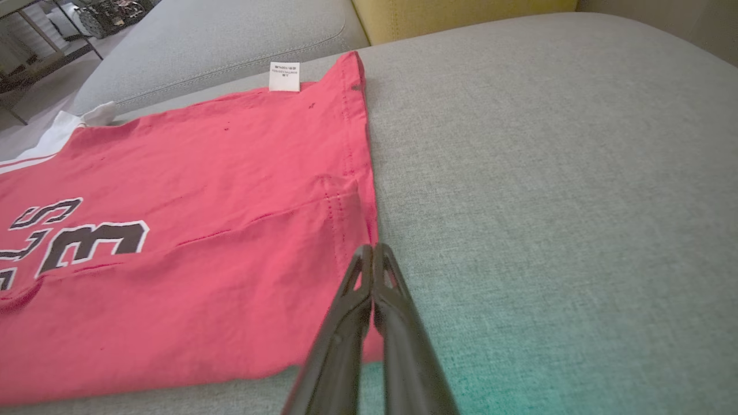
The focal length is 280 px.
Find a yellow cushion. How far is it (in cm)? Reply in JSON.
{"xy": [395, 19], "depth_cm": 40.0}
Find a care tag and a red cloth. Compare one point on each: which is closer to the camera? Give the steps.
Care tag: pixel (283, 71), depth ~ 24.9 cm
Red cloth: pixel (219, 189), depth ~ 18.4 cm
Depths: 18.4 < 24.9
Closer: red cloth
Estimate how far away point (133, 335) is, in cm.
13.2
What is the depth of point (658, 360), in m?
0.104
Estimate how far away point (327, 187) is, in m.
0.140
